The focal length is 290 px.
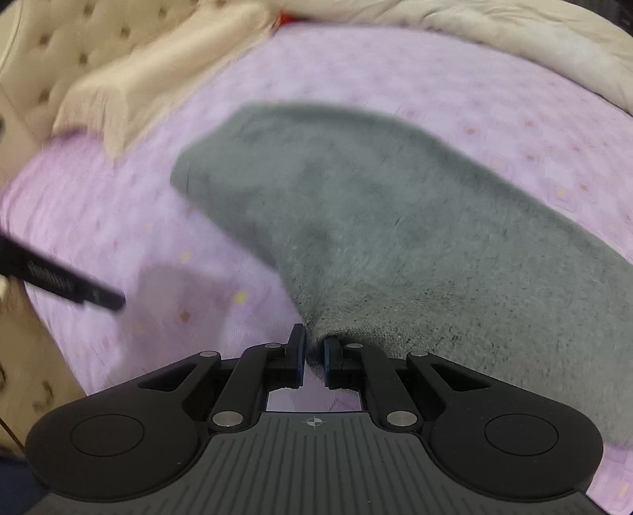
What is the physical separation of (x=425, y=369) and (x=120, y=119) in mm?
546

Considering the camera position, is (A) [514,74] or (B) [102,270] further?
(A) [514,74]

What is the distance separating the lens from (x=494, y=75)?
330 millimetres

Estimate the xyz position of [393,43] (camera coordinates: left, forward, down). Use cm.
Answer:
(-14.8, 41.1, -41.0)

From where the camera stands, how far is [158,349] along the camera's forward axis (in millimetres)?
200

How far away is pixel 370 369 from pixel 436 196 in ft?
0.473

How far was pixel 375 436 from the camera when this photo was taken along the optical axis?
5.1cm

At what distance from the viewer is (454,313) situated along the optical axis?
13.9 cm

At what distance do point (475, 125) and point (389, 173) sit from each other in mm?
171

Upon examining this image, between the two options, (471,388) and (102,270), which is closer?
(471,388)

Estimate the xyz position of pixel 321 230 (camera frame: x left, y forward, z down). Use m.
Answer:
(-0.004, 0.177, -0.020)

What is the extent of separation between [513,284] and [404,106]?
0.244 metres

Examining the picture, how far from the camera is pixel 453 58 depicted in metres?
0.365

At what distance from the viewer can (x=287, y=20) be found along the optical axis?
549mm

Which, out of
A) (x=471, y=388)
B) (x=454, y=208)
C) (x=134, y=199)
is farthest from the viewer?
(x=134, y=199)

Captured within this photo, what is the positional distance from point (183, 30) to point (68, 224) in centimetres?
46.4

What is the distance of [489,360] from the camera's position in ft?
0.412

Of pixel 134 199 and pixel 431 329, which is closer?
pixel 431 329

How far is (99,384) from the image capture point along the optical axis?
182 mm

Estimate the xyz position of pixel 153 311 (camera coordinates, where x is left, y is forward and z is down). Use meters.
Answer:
(0.138, 0.220, 0.041)

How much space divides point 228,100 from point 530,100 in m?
0.445

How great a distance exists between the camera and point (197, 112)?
35.9 cm

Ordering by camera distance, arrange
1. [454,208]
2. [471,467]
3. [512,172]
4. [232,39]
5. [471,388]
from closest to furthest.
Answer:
[471,467]
[471,388]
[454,208]
[512,172]
[232,39]
